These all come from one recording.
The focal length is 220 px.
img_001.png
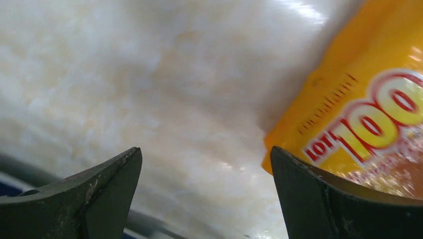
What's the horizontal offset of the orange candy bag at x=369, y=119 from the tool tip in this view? Right: 9.2 cm.
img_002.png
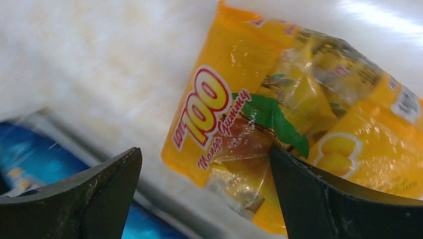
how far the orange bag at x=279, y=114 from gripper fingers Around 5.5 cm.
